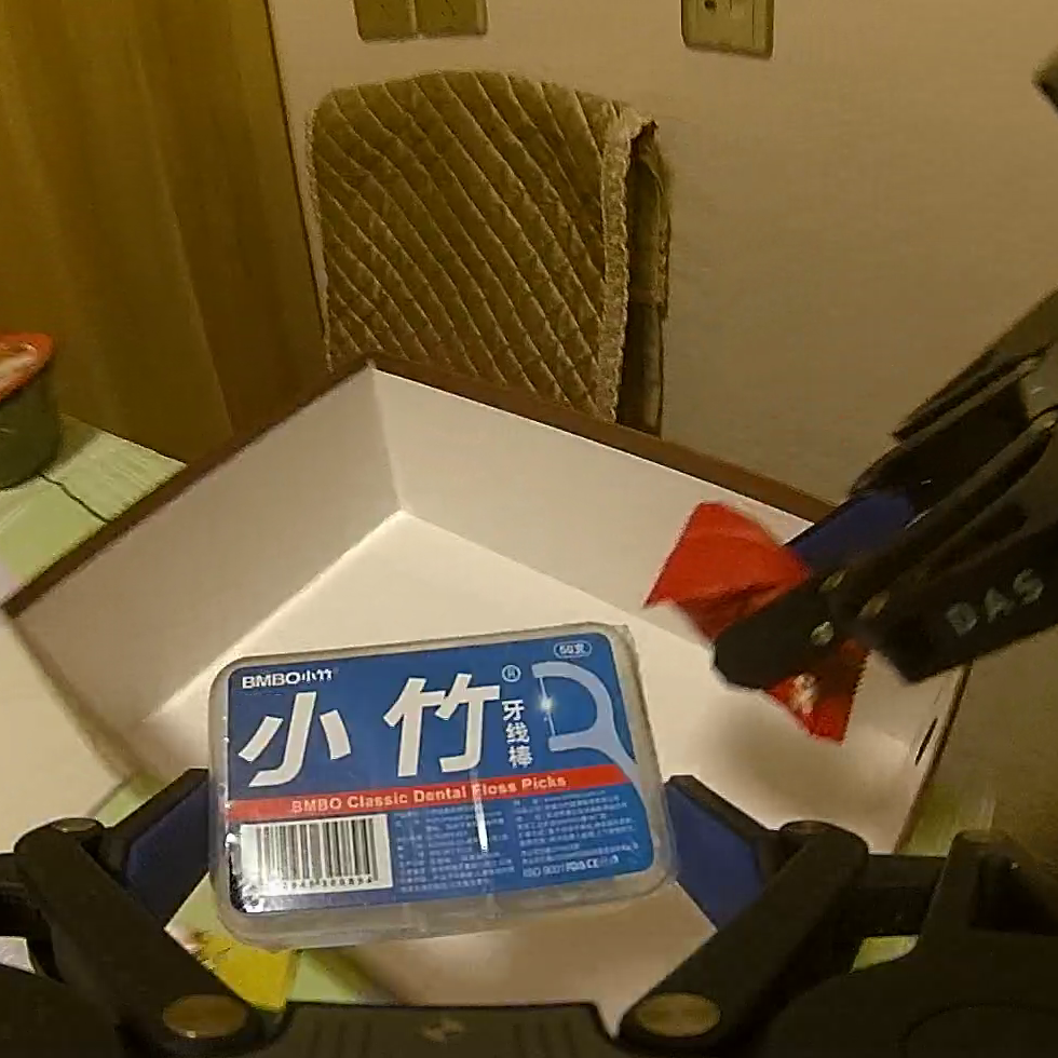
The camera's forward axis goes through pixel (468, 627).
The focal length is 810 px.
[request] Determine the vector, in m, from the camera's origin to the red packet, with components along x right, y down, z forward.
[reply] (0.066, -0.006, 0.180)
